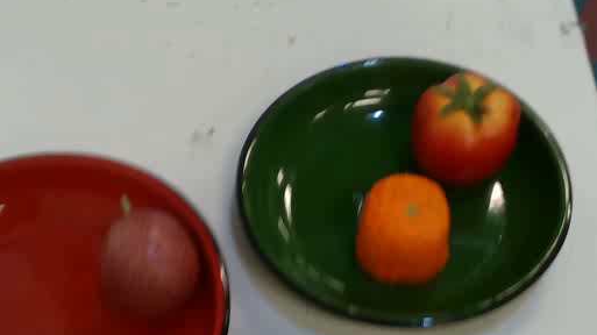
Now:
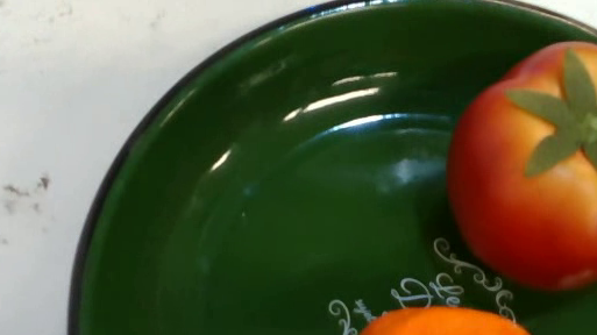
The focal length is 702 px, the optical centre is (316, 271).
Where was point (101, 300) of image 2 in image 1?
[248, 173]
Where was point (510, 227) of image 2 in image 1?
[433, 144]
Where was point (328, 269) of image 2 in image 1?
[352, 179]
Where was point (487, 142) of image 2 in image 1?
[424, 108]
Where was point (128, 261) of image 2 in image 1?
[258, 162]
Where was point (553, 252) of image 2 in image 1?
[452, 155]
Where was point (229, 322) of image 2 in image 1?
[302, 198]
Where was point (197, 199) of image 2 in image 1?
[289, 144]
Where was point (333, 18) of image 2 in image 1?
[360, 64]
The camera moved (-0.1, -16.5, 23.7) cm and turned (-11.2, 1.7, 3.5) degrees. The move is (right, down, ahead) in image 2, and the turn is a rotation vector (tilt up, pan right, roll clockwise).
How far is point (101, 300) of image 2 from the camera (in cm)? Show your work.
Match in image 1: (248, 173)
Lens distortion: small
With the camera's turn undone = (248, 173) rotated by (11.2, -1.7, -3.5) degrees = (213, 32)
Parallax in y = 32 - 300 = -268 px
Pixels from centre = 32 - 271 = -239 px
Depth = (focal length × move down - pixels from centre × move ahead) / parallax = (702 × (-16.5) - (-239) × 23.7) / (-268) = (-11583 - (-5664.3)) / (-268) = -5918.7 / (-268) = 22.1 cm
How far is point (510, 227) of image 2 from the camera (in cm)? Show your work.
Match in image 1: (433, 144)
Lens distortion: small
With the camera's turn undone = (433, 144) rotated by (11.2, -1.7, -3.5) degrees = (405, -11)
Parallax in y = -11 - 227 = -238 px
Pixels from centre = -11 - 271 = -282 px
Depth = (focal length × move down - pixels from centre × move ahead) / parallax = (702 × (-16.5) - (-282) × 23.7) / (-238) = (-11583 - (-6683.4)) / (-238) = -4899.6 / (-238) = 20.6 cm
